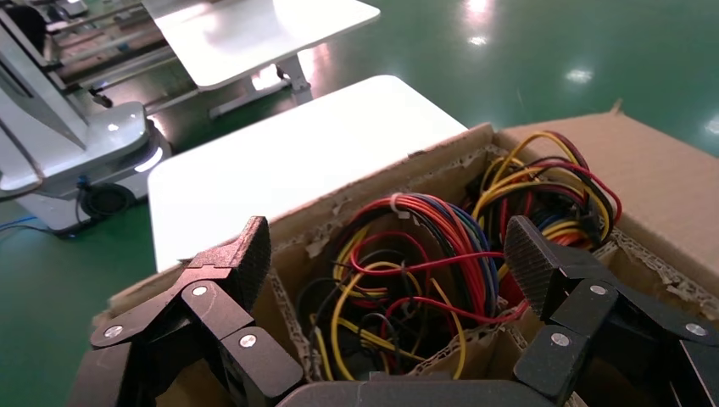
1. Which is closer to the camera if you compare pixel (592, 55) and pixel (615, 128)?
[1] pixel (615, 128)
[2] pixel (592, 55)
[1] pixel (615, 128)
2. What's the camera's distance to pixel (476, 354)?
[1] 26.1 cm
[2] 17.3 cm
[2] 17.3 cm
3. Roughly how far is pixel (162, 232) from pixel (476, 354) in the actual scene?
[1] 61.2 cm
[2] 37.1 cm
[1] 61.2 cm
4. the camera and pixel (162, 232) more than 200 cm apart?
[1] Yes
[2] No
[2] No
